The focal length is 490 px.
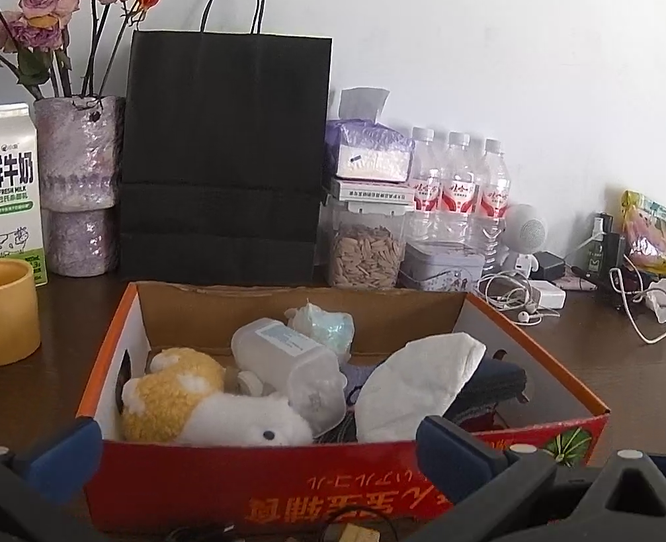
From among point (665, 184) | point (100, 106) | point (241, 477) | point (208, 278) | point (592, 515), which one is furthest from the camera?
point (665, 184)

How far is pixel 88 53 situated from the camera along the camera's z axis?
0.578 m

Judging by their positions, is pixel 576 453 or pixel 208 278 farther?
pixel 208 278

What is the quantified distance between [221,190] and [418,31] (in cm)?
39.5

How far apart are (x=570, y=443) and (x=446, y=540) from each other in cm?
26.7

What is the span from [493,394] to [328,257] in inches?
15.29

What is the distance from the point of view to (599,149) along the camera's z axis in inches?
32.00

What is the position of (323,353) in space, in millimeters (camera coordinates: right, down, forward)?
(-6, 53, 317)

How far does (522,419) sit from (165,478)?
11.15 inches

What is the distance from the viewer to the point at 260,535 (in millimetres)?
249

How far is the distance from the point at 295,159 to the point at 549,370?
39.2cm

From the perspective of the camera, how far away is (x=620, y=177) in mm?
840

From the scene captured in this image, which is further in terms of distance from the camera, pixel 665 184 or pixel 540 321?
pixel 665 184

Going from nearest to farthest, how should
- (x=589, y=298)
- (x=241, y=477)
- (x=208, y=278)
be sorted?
(x=241, y=477)
(x=208, y=278)
(x=589, y=298)

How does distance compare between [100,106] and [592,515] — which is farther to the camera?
[100,106]

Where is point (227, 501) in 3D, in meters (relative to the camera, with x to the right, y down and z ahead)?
(-0.052, 0.119, 0.232)

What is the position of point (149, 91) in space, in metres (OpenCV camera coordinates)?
(-0.220, -0.225, 0.552)

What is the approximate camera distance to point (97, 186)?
56.6 centimetres

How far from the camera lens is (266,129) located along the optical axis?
591 millimetres

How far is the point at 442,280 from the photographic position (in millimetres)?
669

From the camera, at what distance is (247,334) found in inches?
14.03

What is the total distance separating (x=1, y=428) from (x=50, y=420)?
40 mm

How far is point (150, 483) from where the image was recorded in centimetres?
21.7
